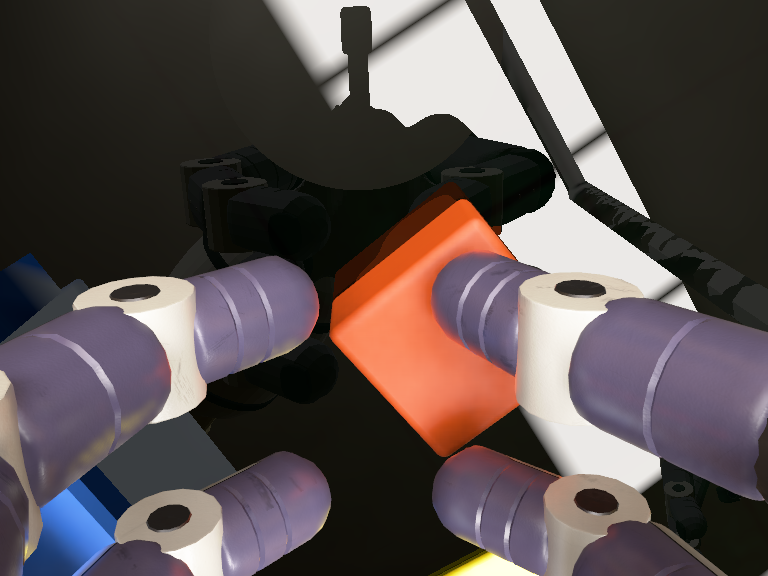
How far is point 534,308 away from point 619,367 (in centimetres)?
2.2

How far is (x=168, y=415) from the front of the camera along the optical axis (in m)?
0.16

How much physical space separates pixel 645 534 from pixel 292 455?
0.313 feet

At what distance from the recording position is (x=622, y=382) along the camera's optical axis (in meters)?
0.13

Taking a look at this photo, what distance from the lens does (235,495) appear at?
7.40 inches

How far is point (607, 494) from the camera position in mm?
181

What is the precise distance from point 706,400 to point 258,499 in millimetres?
116

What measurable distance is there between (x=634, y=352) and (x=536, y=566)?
7.7 cm

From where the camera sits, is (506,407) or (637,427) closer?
(637,427)

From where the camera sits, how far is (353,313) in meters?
0.20

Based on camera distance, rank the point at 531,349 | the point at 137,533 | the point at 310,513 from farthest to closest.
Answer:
the point at 310,513
the point at 137,533
the point at 531,349

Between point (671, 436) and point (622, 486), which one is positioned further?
point (622, 486)

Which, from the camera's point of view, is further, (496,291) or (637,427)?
(496,291)

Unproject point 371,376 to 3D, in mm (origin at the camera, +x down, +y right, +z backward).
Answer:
(26, -4, -209)

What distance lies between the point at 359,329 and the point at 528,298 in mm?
66

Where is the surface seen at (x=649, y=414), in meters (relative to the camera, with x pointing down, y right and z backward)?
(0.023, 0.048, -0.129)

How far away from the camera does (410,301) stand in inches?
7.93

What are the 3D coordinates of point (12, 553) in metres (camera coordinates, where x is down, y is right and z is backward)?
(0.035, -0.049, -0.094)

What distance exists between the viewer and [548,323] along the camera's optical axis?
14.5cm

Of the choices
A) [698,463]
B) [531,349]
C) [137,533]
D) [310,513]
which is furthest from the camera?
[310,513]

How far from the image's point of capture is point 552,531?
0.18 m

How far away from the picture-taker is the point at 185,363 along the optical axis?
15.7 centimetres
